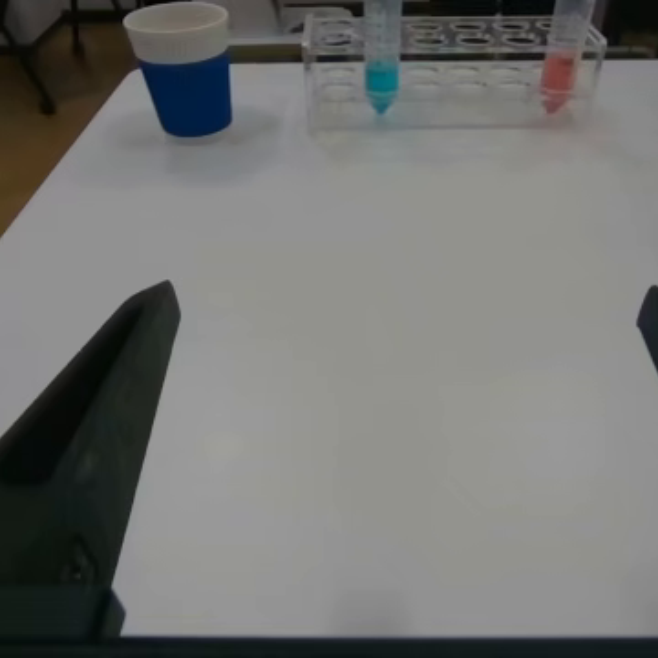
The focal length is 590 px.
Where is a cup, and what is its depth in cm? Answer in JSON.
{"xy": [192, 101], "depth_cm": 45.6}
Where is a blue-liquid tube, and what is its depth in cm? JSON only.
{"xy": [382, 75], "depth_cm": 47.1}
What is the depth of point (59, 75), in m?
2.52
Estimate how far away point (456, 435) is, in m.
0.28
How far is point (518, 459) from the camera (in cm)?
26.6
